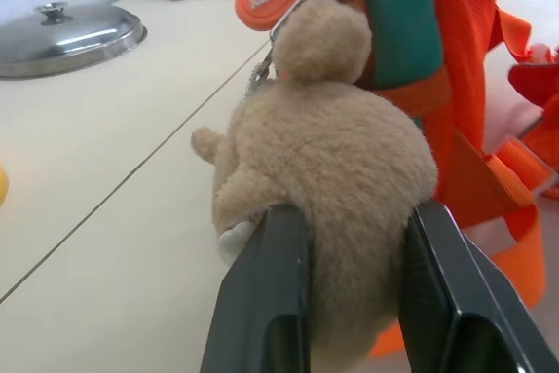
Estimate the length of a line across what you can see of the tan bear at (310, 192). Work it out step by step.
Actual size: about 5.4 cm
Opposite edges: (219, 237), (424, 137)
Size in pixels = sqrt((424 - 219)^2 + (237 - 137)^2) = 228 px
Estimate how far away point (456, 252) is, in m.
0.065
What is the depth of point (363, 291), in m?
0.075
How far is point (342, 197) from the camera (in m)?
0.076
